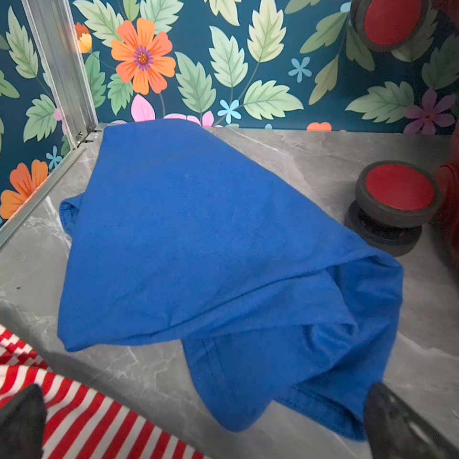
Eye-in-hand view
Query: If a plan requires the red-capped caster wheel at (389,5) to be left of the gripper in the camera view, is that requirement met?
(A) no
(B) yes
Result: A
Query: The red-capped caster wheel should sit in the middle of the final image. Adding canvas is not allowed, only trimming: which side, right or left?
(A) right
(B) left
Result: B
